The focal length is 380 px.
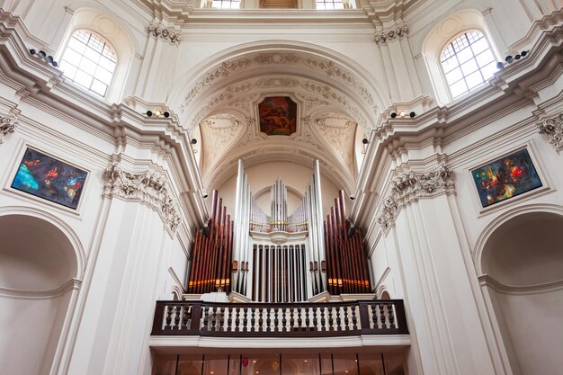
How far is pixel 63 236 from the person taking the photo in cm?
811

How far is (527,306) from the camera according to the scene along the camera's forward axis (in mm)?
8039

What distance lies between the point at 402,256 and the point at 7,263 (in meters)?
9.05

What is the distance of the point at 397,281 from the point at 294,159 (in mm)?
9727

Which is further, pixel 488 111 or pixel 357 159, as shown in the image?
pixel 357 159

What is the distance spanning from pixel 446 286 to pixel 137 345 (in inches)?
266

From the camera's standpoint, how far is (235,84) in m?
13.5

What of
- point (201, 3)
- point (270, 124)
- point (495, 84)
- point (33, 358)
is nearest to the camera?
point (33, 358)

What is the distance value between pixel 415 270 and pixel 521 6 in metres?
7.04

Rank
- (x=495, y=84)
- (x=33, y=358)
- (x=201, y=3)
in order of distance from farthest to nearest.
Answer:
(x=201, y=3) → (x=495, y=84) → (x=33, y=358)

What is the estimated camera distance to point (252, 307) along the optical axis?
30.6 feet

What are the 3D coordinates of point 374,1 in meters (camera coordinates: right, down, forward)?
(3.37, -6.75, 13.66)

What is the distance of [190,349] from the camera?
8586 millimetres

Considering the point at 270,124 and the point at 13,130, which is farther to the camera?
the point at 270,124

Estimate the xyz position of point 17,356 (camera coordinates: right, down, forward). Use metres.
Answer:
(-5.19, 3.32, 7.41)

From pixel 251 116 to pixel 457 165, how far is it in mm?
8840

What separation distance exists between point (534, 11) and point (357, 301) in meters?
8.16

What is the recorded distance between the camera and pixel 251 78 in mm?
13609

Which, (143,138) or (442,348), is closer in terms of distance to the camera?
(442,348)

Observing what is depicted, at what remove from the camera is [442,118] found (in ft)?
31.8

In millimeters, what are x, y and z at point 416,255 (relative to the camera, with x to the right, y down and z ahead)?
(3170, 1601, 8828)

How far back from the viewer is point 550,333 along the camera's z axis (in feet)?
24.7

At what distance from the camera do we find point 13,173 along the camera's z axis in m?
7.67
